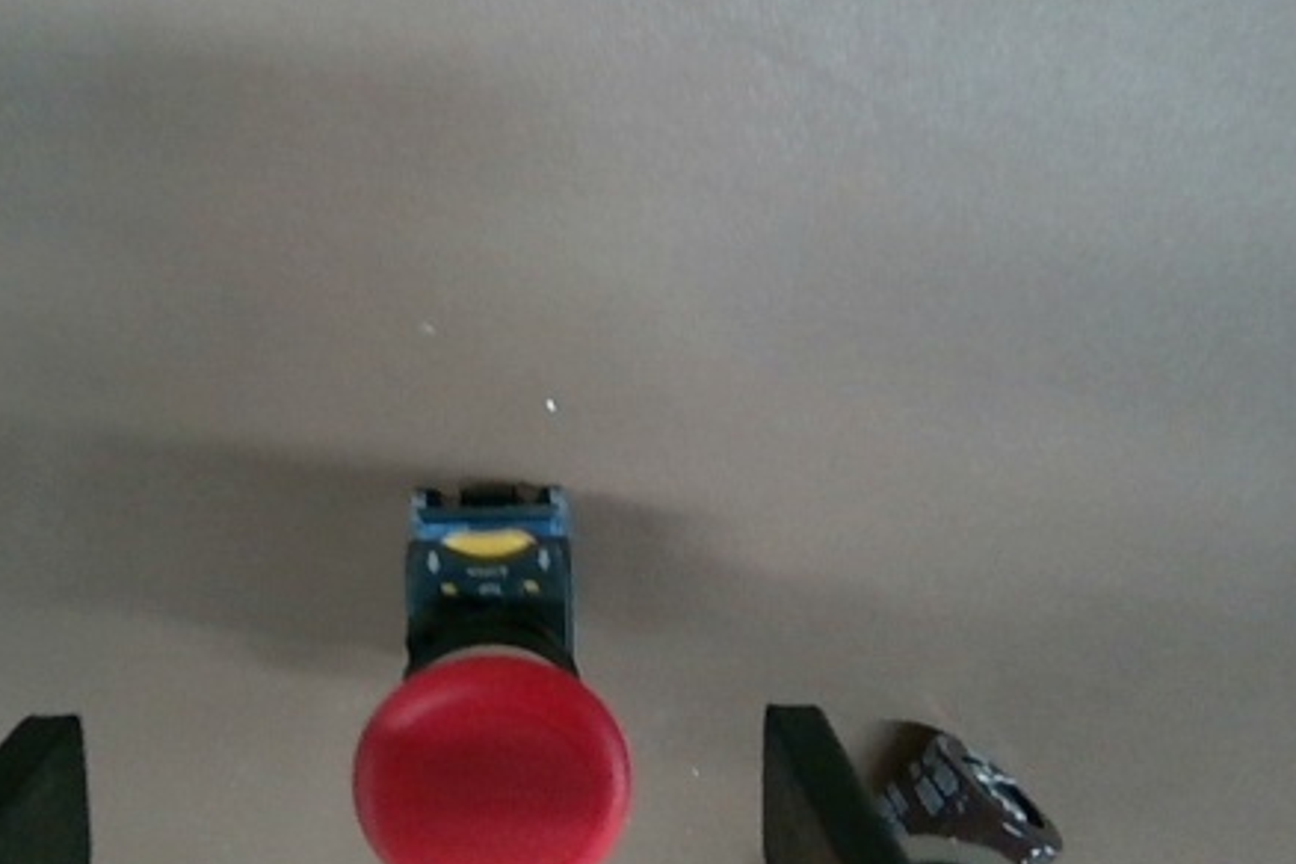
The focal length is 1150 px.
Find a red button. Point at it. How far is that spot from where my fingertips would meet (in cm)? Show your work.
Where the fingertips would meet: pixel (431, 736), depth ≈ 16.4 cm
Red button: pixel (489, 761), depth ≈ 15.2 cm
Forward = object depth − fingertip depth = 15.2 − 16.4 = -1.2 cm
Right of the fingertips ≈ 0.9 cm
Down from the fingertips ≈ -0.1 cm
Total distance = √(forward² + right² + down²) = √((-1.2)² + 0.9² + (-0.1)²) = 1.5 cm
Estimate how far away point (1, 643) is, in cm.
22.9
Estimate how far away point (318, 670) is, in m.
0.232
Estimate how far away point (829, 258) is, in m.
0.217
